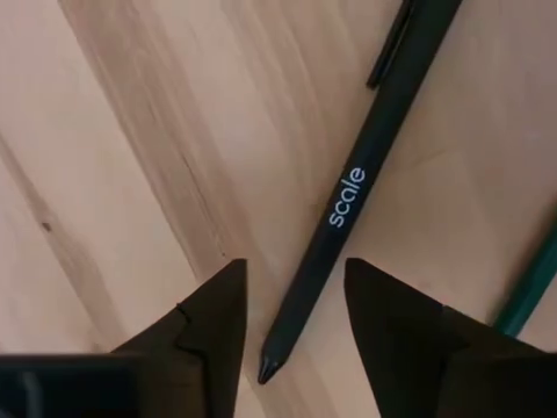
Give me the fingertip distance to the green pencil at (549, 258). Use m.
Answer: 0.084 m.
